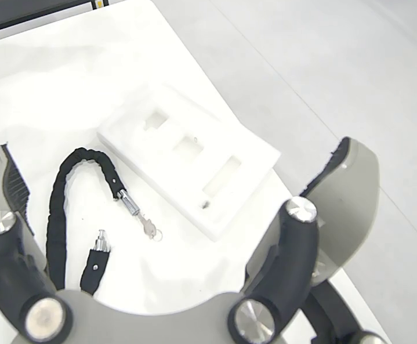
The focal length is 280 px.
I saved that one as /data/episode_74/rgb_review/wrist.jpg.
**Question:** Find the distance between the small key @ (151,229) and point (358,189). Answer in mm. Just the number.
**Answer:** 448

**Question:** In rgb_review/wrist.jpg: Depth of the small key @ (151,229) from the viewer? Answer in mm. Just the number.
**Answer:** 502

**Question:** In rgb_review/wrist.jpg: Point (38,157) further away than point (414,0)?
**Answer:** No.

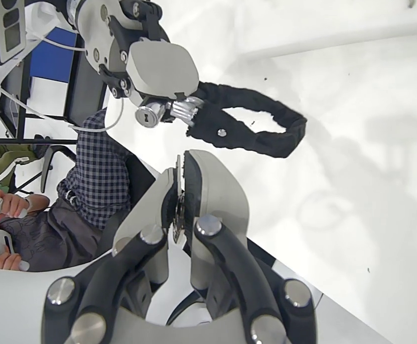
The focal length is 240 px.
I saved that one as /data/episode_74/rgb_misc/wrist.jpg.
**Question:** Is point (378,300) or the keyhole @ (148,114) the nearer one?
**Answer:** keyhole @ (148,114)

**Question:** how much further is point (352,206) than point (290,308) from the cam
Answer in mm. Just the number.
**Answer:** 322

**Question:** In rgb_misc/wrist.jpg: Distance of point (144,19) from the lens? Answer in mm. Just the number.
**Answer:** 174

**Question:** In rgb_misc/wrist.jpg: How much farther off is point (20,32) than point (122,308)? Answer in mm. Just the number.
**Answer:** 97

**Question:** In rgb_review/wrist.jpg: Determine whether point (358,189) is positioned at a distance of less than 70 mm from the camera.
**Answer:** No.

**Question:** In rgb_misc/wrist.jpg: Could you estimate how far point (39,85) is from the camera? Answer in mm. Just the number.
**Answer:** 2274

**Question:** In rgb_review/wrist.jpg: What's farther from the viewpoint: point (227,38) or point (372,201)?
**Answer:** point (227,38)

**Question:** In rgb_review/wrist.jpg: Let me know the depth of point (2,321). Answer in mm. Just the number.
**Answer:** 418

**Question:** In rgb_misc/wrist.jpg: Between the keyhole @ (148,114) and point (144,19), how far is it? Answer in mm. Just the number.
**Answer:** 76

